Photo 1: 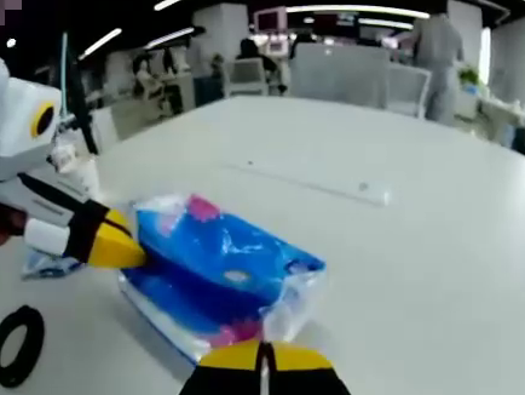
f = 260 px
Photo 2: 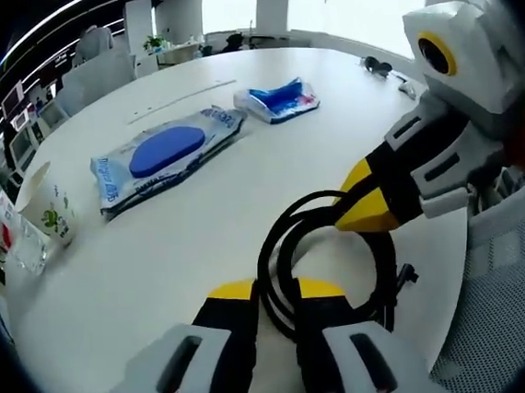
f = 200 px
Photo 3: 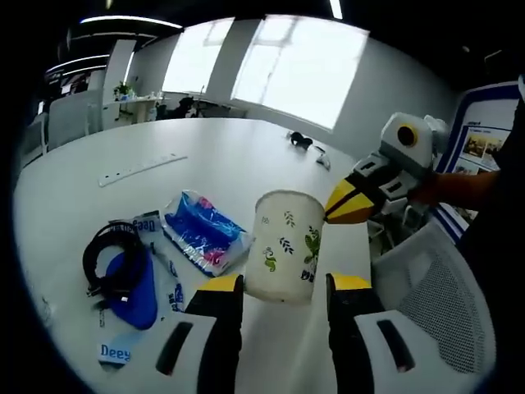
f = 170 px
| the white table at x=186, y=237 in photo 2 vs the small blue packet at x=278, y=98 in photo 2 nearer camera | white table |
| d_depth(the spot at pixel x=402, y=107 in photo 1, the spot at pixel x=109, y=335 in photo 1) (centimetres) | 149.8 |
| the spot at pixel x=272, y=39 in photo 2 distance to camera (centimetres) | 187.6 |
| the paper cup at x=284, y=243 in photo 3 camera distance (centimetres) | 11.8 |
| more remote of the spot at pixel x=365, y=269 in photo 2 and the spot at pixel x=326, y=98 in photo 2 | spot at pixel x=326, y=98 in photo 2 |
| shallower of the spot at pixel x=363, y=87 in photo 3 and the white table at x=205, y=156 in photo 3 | white table at x=205, y=156 in photo 3 |
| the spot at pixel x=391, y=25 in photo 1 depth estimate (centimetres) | 395.3 |
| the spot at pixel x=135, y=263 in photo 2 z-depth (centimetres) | 13.7 |
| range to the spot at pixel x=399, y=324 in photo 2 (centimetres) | 10.0 |
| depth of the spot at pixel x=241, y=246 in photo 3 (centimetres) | 23.4 |
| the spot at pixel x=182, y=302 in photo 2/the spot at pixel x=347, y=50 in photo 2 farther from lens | spot at pixel x=347, y=50 in photo 2 |
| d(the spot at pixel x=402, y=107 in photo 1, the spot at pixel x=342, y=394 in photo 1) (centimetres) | 207.4 |
